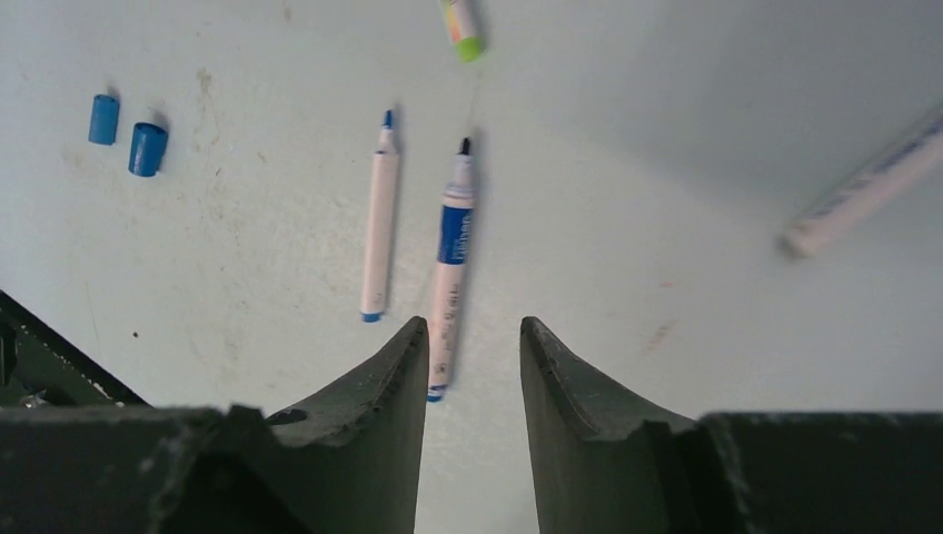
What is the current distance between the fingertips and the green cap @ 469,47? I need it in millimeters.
126

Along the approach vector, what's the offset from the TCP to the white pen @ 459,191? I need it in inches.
3.6

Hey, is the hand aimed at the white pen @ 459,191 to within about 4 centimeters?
Yes.

